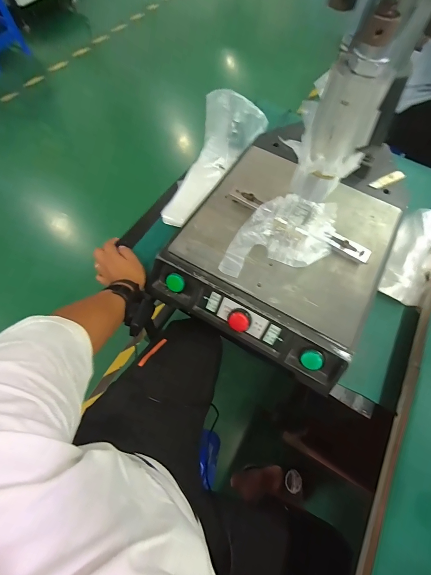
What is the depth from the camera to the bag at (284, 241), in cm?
55.8
